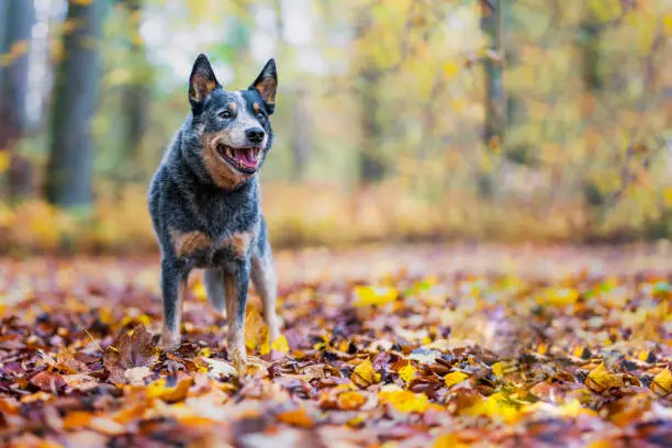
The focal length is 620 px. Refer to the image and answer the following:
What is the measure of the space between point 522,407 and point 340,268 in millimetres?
7290

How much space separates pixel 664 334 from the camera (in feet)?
14.8

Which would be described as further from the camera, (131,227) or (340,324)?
(131,227)

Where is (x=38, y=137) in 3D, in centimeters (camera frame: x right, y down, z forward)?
(-745, -216, 1567)

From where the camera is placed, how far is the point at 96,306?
589cm

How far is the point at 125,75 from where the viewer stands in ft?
37.3

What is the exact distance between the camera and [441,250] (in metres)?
13.0

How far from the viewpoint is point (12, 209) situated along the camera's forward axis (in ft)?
39.7

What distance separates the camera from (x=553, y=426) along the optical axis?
2219mm

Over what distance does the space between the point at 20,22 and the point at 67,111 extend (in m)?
3.88

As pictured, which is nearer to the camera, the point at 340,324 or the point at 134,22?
the point at 340,324

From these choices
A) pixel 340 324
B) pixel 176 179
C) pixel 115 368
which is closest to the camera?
pixel 115 368

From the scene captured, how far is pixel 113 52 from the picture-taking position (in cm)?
1278

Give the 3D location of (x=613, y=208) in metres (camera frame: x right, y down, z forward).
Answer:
(2.90, -0.17, 6.54)

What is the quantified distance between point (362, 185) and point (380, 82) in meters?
3.63

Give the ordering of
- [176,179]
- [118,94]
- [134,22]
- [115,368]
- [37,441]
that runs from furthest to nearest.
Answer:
[118,94]
[134,22]
[176,179]
[115,368]
[37,441]

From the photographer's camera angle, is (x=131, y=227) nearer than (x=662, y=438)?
No

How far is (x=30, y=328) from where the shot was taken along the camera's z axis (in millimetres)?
4617

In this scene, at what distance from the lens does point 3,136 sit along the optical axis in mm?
14266

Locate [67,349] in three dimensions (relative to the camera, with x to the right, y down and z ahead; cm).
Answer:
(-159, 75, 371)

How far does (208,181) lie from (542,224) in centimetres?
1240

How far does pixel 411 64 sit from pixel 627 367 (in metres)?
3.75

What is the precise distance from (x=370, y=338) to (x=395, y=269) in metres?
5.11
